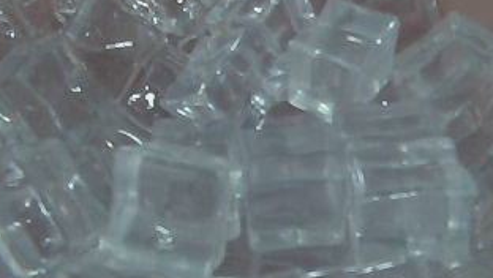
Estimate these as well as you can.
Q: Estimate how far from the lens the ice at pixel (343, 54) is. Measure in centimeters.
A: 19.0 centimeters.
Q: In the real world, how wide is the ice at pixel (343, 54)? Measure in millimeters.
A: 27 millimeters.
